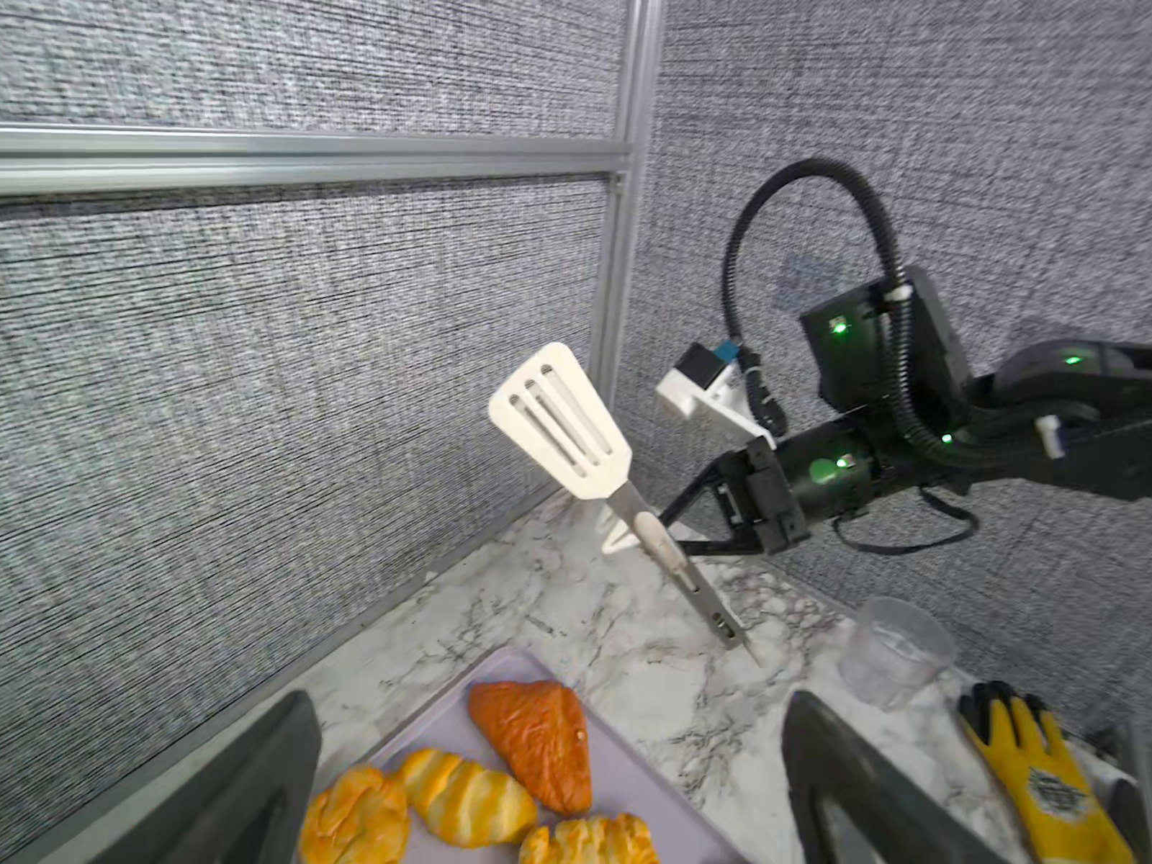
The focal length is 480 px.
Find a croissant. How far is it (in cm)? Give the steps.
Position in the image: (473, 805)
Opposite edges: (400, 778), (529, 829)
Span in the image = sqrt((529 - 400)**2 + (829 - 778)**2) = 139 px
Physical span ~ 11.8 cm
Distance from the camera = focal length * physical span / span in the image = 480 * 11.8 / 139 = 40.7 cm
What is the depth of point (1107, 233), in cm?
42.1
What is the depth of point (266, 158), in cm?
34.3
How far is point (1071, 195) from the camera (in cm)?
42.7
